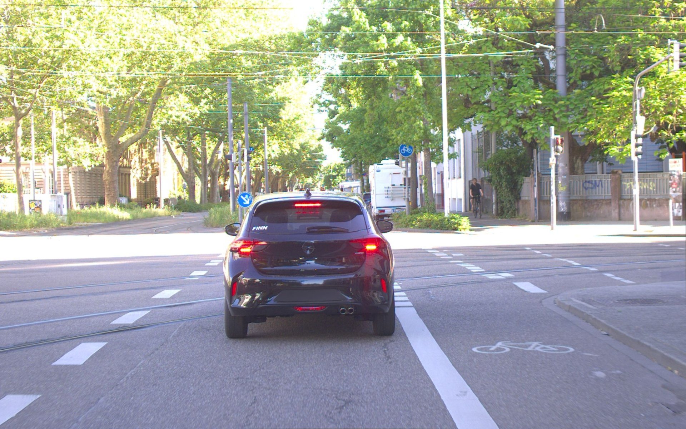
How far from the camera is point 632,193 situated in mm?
45208

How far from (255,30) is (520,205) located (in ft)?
105

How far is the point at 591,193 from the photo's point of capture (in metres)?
46.6

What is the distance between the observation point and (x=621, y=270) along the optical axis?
2090 centimetres

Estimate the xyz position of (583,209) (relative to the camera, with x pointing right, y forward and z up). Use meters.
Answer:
(9.27, 46.72, 0.03)

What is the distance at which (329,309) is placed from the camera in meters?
11.2

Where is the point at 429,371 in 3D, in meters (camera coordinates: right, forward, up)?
(0.73, 10.16, -1.33)

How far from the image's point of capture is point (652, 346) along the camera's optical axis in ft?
35.8

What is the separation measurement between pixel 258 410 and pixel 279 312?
287 centimetres

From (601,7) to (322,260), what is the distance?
38.4 meters

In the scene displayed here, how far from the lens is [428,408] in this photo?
839cm

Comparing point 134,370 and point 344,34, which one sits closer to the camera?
point 134,370

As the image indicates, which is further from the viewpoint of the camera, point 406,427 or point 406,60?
point 406,60

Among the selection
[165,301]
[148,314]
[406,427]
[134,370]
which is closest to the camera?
[406,427]

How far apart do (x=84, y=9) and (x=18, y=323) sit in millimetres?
45082

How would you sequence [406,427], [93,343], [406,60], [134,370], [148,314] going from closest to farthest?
[406,427], [134,370], [93,343], [148,314], [406,60]

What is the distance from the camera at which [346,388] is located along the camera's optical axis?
30.6ft

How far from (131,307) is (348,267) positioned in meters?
5.50

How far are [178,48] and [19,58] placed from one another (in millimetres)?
21931

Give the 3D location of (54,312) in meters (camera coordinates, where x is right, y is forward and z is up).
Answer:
(-3.60, 15.35, -1.27)

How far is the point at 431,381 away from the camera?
961 cm

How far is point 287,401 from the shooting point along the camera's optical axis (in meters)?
8.77

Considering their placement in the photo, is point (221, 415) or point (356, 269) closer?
point (221, 415)
